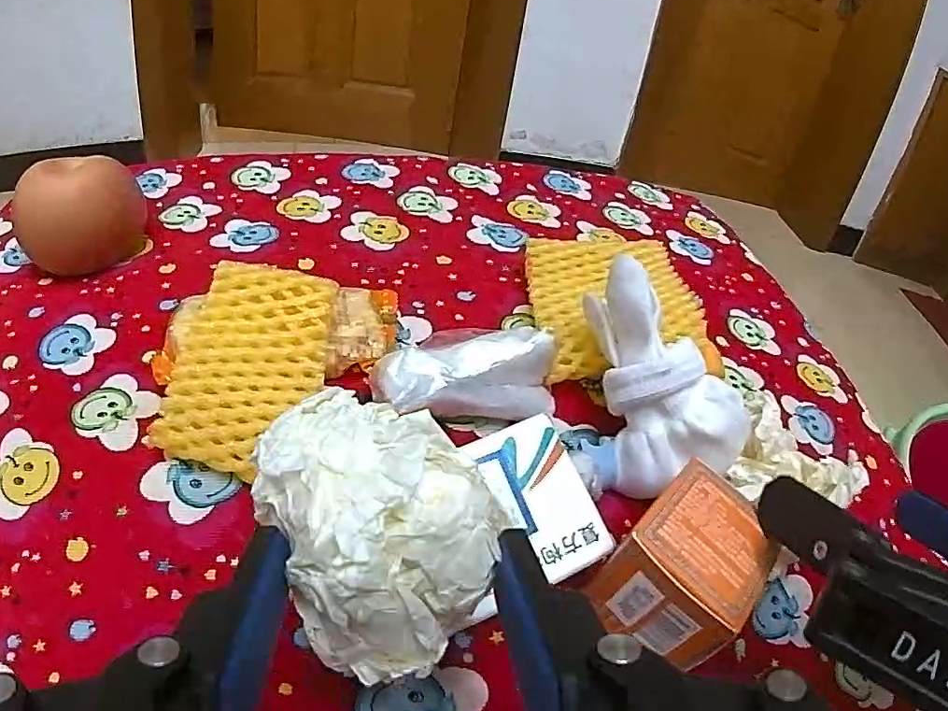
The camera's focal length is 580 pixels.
Suppose the apple at (81, 217) is moved to where the crumpled paper wad at (375, 534) now sits. Which way does it go in the image, right or left?
right
For a vector drawn from the crumpled paper wad at (375, 534) to the apple at (81, 217) in image coordinates, does its horizontal component point right or left?
left
If a horizontal line swept down the image from its top edge, which would it touch first, the crumpled paper wad at (375, 534) or the apple at (81, 217)?
the apple
